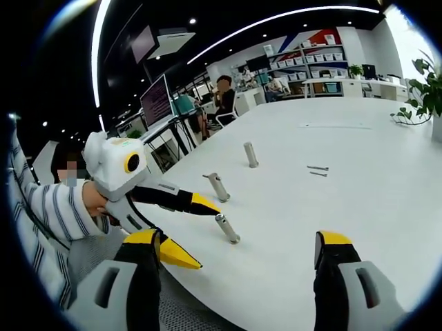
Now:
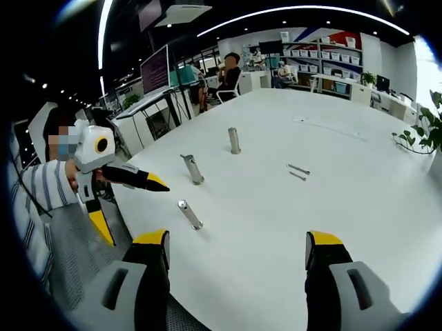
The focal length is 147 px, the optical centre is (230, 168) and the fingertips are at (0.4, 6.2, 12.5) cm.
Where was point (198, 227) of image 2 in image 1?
[236, 241]
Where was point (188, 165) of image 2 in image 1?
[214, 184]
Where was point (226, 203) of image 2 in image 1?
[259, 213]
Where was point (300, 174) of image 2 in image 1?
[320, 172]
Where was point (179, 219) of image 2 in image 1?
[214, 236]
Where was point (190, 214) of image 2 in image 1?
[227, 227]
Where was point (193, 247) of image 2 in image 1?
[233, 261]
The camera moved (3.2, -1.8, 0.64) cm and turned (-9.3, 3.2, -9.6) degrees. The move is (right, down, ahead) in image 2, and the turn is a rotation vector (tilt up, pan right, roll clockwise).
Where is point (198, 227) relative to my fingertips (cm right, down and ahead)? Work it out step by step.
In image 1: (236, 241)
Lens distortion: too large to triangulate
Depth by eye: about 21.9 cm
Right of the camera: about -5.1 cm
Down from the camera: about 9.6 cm
Offset = (right, down, depth) - fingertips = (-5.1, 9.6, 21.9) - (0.4, 6.2, 12.5) = (-5.5, 3.4, 9.4) cm
Is that point where the fingertips would close? no
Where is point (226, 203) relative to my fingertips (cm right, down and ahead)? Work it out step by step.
In image 1: (259, 213)
Lens distortion: small
With the camera's turn undone = (259, 213) rotated by (9.3, -3.2, 9.6) degrees = (244, 191)
Shift in x = 244 - 226 = 18 px
Pixels from centre = 244 - 230 = 14 px
Depth = (focal length * move right - pixels from centre * move ahead) / shift = (147 * 3.2 - 14 * 0.64) / 18 = (470.4 - 8.96) / 18 = 461.44 / 18 = 25.6 cm
Right of the camera: about -0.6 cm
Down from the camera: about 6.3 cm
Offset = (right, down, depth) - fingertips = (-0.6, 6.3, 25.6) - (0.4, 6.2, 12.5) = (-1.0, 0.1, 13.1) cm
Is that point where the fingertips would close? no
